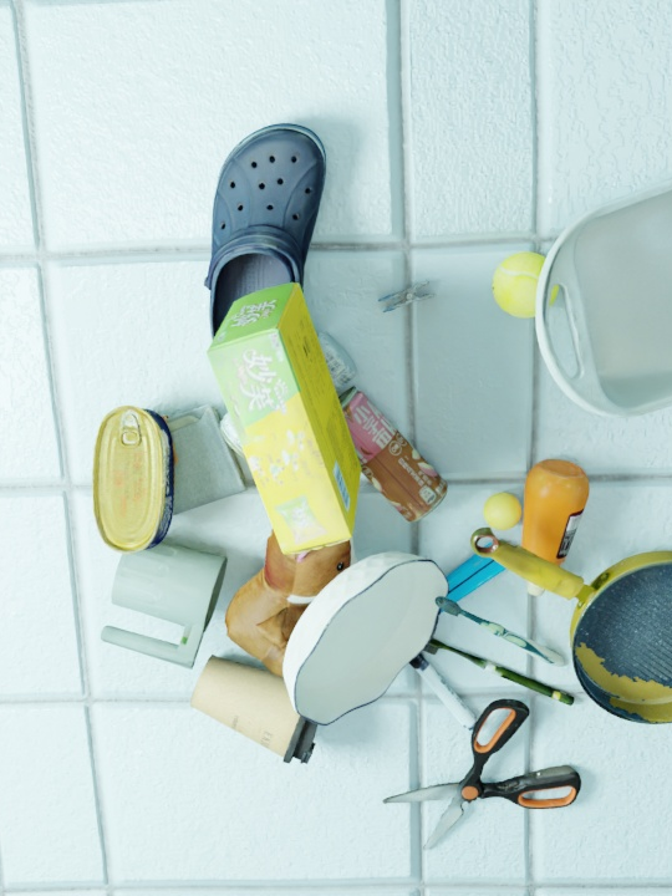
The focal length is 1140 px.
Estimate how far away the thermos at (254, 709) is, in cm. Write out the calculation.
Edges: (198, 678), (313, 745)
Real size parallel to the image plane ~ 14.6 cm
Apparent size = sqrt((313 - 198)**2 + (745 - 678)**2) = 133 px
Distance = focal length * real size / apparent size = 1140 * 14.6 / 133 = 125.1 cm
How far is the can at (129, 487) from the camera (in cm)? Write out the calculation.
Edges: (135, 407), (130, 551)
Real size parallel to the image plane ~ 14.7 cm
Apparent size = sqrt((135 - 130)**2 + (551 - 407)**2) = 144 px
Distance = focal length * real size / apparent size = 1140 * 14.7 / 144 = 116.4 cm
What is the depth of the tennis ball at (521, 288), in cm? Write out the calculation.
Edges: (491, 288), (559, 288)
Real size parallel to the image plane ~ 6.7 cm
Apparent size = 559 - 491 = 68 px
Distance = focal length * real size / apparent size = 1140 * 6.7 / 68 = 112.3 cm
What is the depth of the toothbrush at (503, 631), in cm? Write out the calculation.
Edges: (435, 599), (562, 664)
Real size parallel to the image plane ~ 15.2 cm
Apparent size = sqrt((562 - 435)**2 + (664 - 599)**2) = 143 px
Distance = focal length * real size / apparent size = 1140 * 15.2 / 143 = 121.2 cm
